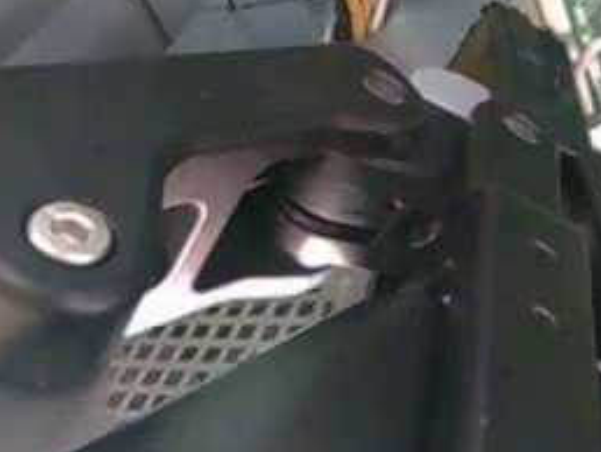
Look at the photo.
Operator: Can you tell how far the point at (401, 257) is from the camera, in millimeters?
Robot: 113 millimeters
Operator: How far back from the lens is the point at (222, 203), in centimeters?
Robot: 10.3 centimeters
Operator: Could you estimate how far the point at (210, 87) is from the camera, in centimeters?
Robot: 10.3 centimeters
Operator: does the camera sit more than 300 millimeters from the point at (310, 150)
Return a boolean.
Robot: false
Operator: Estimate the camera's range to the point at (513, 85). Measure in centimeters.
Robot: 13.4 centimeters
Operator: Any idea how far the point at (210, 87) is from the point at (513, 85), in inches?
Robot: 2.0 inches
